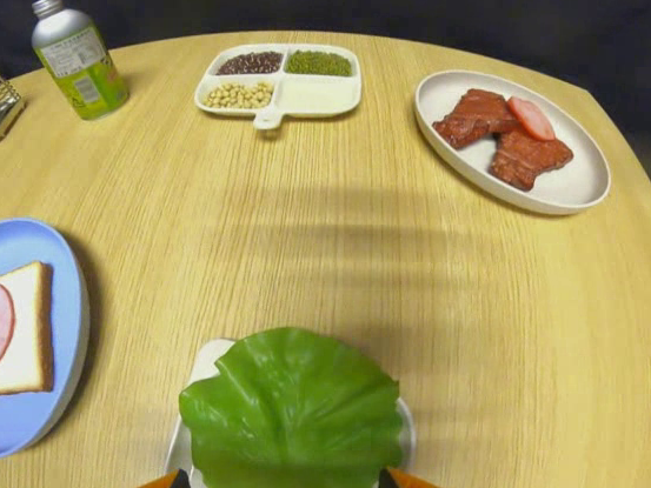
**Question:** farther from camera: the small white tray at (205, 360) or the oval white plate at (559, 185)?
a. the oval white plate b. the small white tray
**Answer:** a

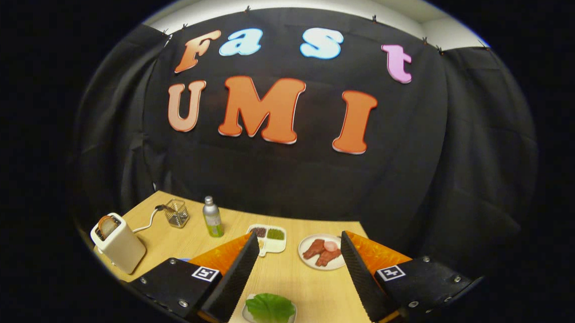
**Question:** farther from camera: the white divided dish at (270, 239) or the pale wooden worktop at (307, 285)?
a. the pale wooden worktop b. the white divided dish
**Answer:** b

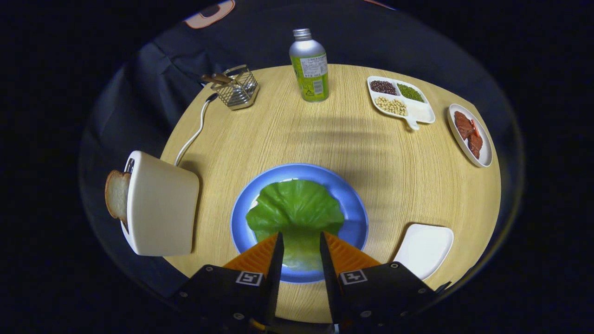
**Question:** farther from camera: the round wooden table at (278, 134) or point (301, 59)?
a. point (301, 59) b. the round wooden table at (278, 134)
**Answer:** b

